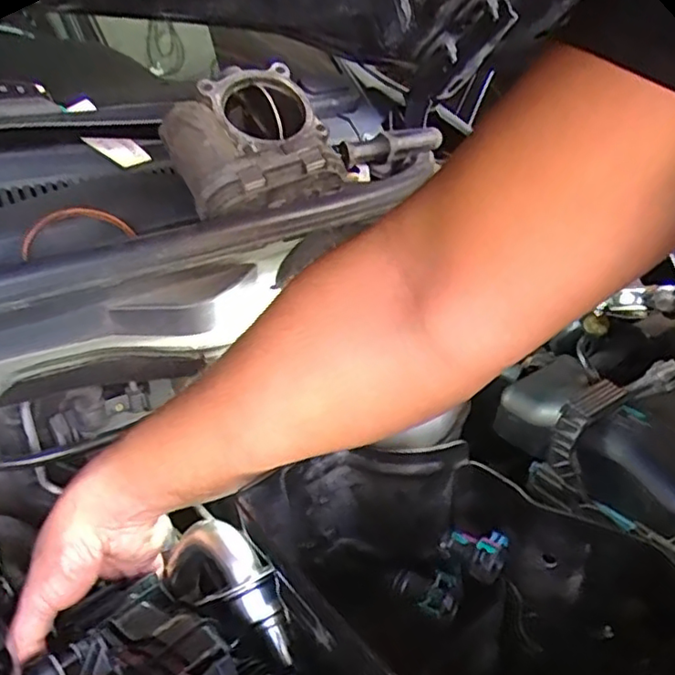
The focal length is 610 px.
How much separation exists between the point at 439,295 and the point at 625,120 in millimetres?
97

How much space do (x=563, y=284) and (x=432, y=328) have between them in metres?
0.058

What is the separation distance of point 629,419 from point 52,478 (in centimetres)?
45.9

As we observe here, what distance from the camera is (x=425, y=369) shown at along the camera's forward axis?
27.7 cm

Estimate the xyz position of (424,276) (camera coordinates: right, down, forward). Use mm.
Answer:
(39, -27, 273)

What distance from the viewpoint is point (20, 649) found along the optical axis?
38.2cm

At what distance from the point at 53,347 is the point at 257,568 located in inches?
7.74

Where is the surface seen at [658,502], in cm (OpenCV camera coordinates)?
(16.9, 8.7, 32.4)

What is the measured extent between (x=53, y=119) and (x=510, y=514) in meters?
0.419

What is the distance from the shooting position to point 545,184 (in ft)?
0.743

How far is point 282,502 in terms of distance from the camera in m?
0.341

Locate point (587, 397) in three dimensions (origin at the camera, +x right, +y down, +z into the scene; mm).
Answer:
(148, 35, 363)

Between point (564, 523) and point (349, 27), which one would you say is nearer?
point (564, 523)

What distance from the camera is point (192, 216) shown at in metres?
0.460

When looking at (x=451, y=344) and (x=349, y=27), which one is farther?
(x=349, y=27)

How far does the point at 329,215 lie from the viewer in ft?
1.430

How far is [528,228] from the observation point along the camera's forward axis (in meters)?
0.234

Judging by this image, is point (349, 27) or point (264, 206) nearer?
point (264, 206)

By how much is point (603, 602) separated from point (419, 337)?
7.05 inches

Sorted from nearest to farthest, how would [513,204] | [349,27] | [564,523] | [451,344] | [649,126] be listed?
[649,126]
[513,204]
[451,344]
[564,523]
[349,27]

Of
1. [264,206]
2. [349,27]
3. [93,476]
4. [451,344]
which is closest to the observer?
[451,344]

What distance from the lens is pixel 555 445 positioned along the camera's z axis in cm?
36.1

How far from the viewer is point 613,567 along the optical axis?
1.002 feet
